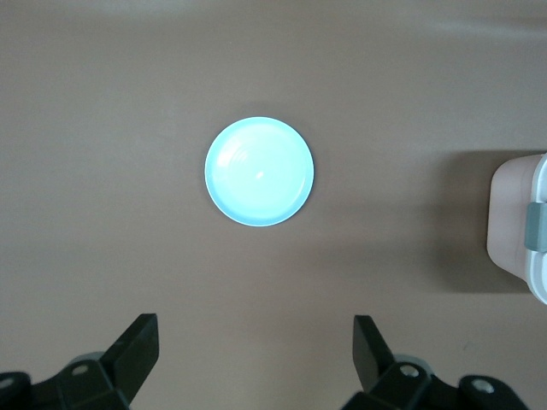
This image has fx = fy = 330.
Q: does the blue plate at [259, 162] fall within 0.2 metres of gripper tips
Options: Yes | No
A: No
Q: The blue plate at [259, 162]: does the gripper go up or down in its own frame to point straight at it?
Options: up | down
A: up
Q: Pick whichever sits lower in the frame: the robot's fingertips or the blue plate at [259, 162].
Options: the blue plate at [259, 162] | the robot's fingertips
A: the robot's fingertips
